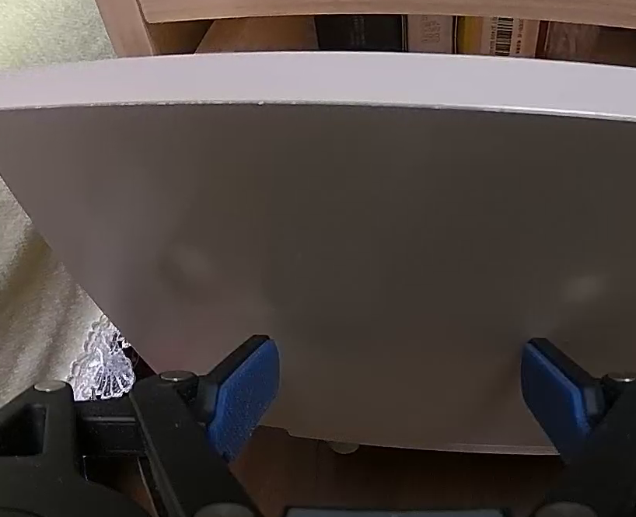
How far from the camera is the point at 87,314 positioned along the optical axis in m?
0.41

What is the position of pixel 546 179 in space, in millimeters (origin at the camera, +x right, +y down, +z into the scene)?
(35, -12, 86)

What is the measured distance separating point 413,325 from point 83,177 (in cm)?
7.6

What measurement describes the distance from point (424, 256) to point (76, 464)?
0.07 meters

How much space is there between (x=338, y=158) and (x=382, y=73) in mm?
15

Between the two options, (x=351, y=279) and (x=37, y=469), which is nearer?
(x=37, y=469)

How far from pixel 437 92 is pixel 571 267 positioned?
0.04 m

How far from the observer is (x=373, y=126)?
8.6cm

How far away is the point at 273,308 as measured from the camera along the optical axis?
0.13 metres

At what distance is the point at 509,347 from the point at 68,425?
9.3 cm

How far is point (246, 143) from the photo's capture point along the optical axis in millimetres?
94

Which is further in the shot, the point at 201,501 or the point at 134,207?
the point at 134,207

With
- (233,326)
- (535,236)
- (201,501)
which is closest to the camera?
(201,501)

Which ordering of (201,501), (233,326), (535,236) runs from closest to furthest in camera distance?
(201,501) → (535,236) → (233,326)

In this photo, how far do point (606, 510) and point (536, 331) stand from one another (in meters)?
0.07

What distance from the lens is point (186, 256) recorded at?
124mm

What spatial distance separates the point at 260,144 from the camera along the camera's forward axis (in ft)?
0.31

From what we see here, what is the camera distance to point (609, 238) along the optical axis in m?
0.09

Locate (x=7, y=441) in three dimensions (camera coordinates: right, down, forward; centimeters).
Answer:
(-5.3, 3.0, 8.6)

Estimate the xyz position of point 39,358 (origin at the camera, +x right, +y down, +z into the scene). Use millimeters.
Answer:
(-186, 66, 358)

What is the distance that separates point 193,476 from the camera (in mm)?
73

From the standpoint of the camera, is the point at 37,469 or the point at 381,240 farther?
the point at 381,240

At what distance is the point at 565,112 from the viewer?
0.07 m
